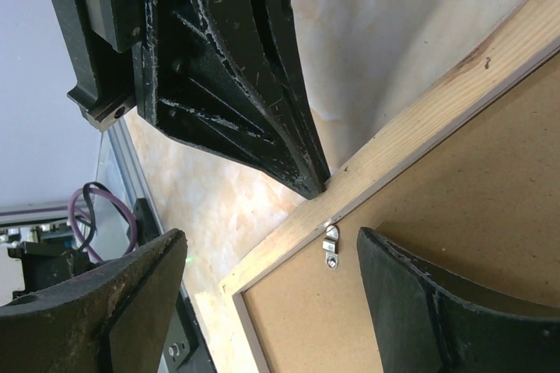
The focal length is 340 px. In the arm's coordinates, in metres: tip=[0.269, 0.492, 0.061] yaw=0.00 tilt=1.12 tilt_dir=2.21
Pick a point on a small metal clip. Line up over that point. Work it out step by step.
Small metal clip: at (330, 241)
Where the gripper would land: (311, 228)
Offset right in the picture ~ 0.005 m
Offset up in the picture ~ -0.006 m
Picture right, in the arm's axes = (cos(yaw), sin(yaw)) = (cos(0.00), sin(0.00)) = (1.000, 0.000)
Picture up, in the arm's axes = (-sin(yaw), cos(yaw)) = (0.000, 1.000)
Move = offset right * picture right + offset up * picture up = 0.005 * (1.000, 0.000) + (-0.006) * (0.000, 1.000) = (0.005, -0.006) m
New position = tip + move = (0.269, 0.492) + (0.005, -0.006) = (0.274, 0.486) m
Length of the move = sqrt(0.005**2 + (-0.006)**2) = 0.008 m
Lined up already (within 0.02 m)? 0.008 < 0.02, so yes
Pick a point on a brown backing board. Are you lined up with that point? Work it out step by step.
Brown backing board: at (497, 207)
Where the gripper would land: (311, 228)
Offset right in the picture ~ 0.077 m
Offset up in the picture ~ 0.017 m
Picture right, in the arm's axes = (cos(yaw), sin(yaw)) = (cos(0.00), sin(0.00)) = (1.000, 0.000)
Picture up, in the arm's axes = (-sin(yaw), cos(yaw)) = (0.000, 1.000)
Move = offset right * picture right + offset up * picture up = 0.077 * (1.000, 0.000) + 0.017 * (0.000, 1.000) = (0.077, 0.017) m
New position = tip + move = (0.269, 0.492) + (0.077, 0.017) = (0.346, 0.509) m
Length of the move = sqrt(0.077**2 + 0.017**2) = 0.079 m
Lined up (within 0.02 m)? 0.079 >= 0.02, so no
